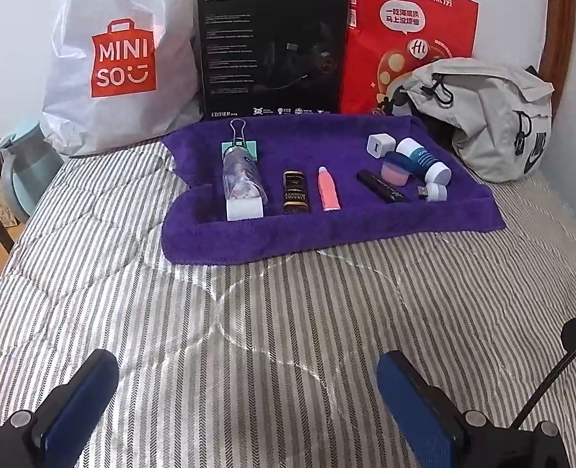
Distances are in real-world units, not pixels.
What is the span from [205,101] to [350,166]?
0.24m

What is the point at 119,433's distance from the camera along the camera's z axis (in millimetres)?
147

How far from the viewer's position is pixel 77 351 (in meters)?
0.18

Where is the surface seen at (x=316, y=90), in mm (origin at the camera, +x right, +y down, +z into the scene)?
(49, -223, 444)

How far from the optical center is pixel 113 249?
0.26 m

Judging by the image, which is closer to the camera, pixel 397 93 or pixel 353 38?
pixel 353 38

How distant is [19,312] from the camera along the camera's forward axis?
0.650 feet

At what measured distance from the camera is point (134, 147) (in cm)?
40.7

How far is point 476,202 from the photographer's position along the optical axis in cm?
29.9

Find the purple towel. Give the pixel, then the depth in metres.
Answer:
(303,237), 0.260 metres

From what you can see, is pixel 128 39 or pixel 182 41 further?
pixel 182 41

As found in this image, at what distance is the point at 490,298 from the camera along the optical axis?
9.84 inches

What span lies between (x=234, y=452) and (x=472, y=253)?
29.4 cm

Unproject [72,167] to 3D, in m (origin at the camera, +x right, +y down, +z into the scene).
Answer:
(-0.312, -0.107, 0.371)

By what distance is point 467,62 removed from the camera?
1.089ft

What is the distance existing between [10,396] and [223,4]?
49.9 centimetres

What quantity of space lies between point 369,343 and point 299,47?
15.57 inches

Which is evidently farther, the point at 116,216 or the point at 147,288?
the point at 116,216
